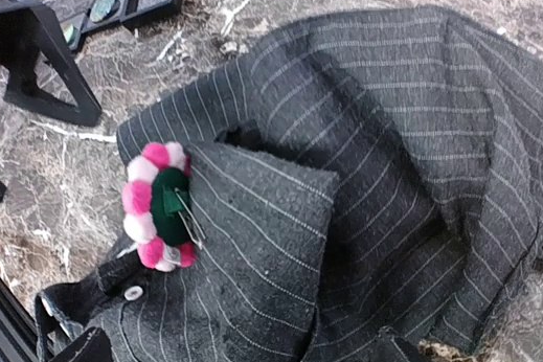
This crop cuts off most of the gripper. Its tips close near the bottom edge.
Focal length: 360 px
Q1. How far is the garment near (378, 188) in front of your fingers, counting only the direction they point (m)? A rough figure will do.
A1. Approximately 0.09 meters

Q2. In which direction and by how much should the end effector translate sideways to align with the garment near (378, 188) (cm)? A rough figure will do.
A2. 7 centimeters to the right

